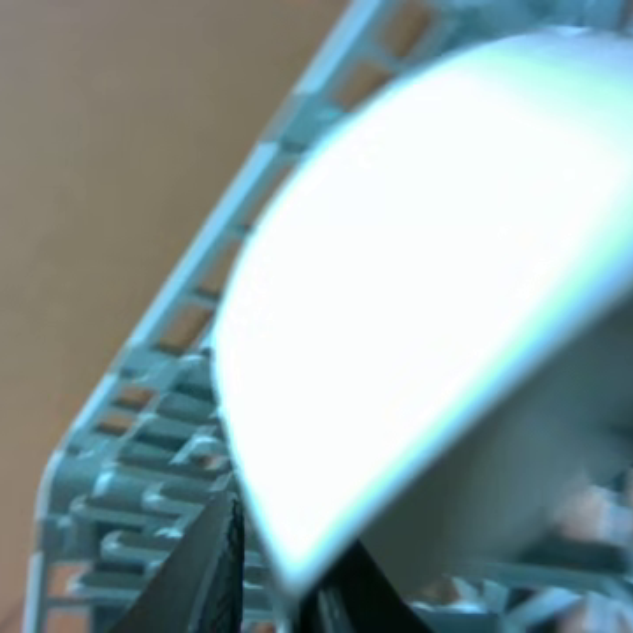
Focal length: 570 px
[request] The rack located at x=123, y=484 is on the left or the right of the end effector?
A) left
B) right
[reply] A
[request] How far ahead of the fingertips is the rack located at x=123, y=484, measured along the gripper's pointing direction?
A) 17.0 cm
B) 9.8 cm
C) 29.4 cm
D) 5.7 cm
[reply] C
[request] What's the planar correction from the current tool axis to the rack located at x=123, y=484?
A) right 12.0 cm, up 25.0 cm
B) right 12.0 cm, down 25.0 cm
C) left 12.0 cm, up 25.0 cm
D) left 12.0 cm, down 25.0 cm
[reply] D
